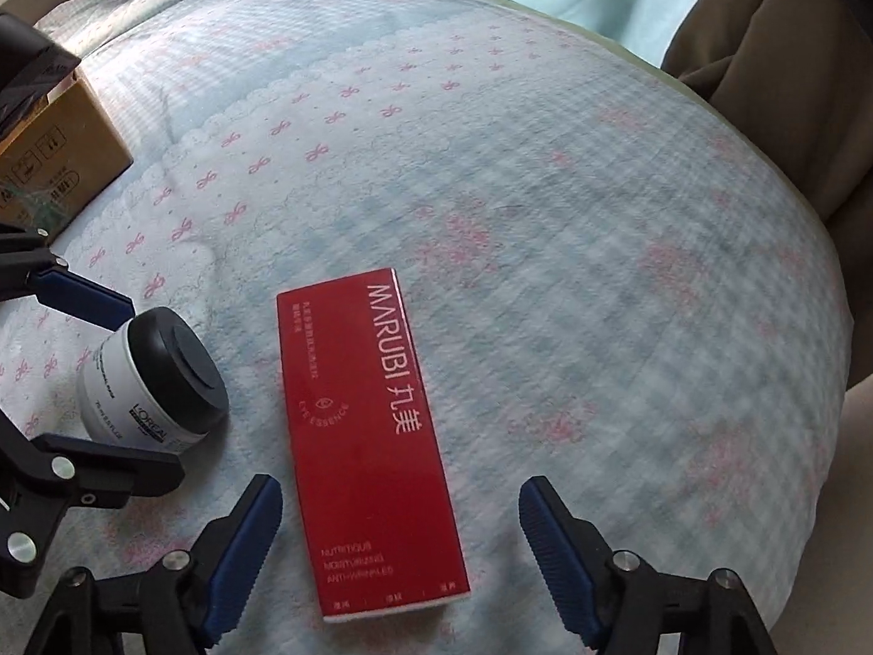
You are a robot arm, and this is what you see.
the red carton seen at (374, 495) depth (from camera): 9.8cm.
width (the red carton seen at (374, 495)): 3.9cm.
